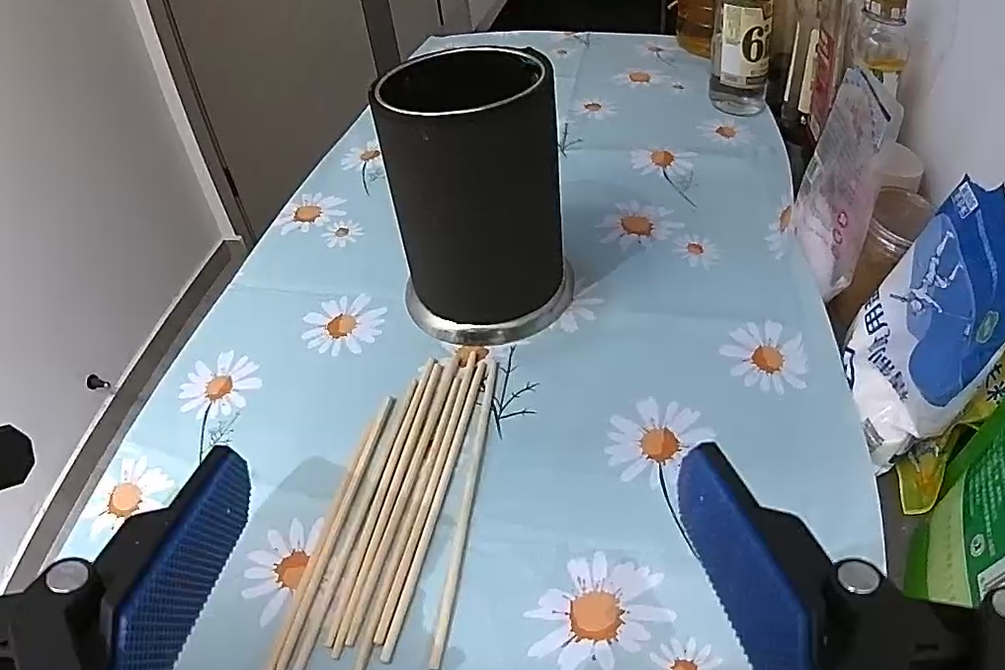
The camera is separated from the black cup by 30.2 cm.
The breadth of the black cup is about 10.0 cm.
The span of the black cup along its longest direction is 19.5 cm.
